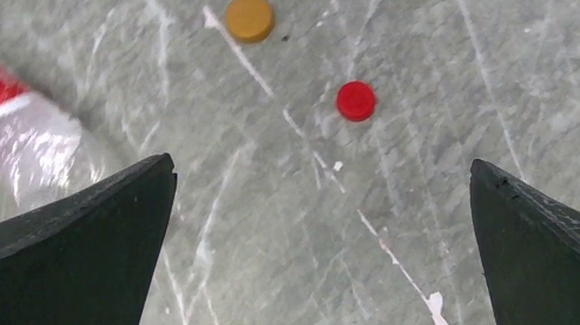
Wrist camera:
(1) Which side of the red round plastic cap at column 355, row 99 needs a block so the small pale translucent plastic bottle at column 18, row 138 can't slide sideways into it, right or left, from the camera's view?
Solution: Left.
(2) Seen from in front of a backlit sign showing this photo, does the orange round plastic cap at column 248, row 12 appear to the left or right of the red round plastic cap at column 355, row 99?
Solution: Left.
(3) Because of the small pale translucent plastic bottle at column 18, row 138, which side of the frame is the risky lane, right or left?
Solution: Left.
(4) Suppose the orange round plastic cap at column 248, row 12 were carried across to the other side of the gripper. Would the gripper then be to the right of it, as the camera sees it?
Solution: No.
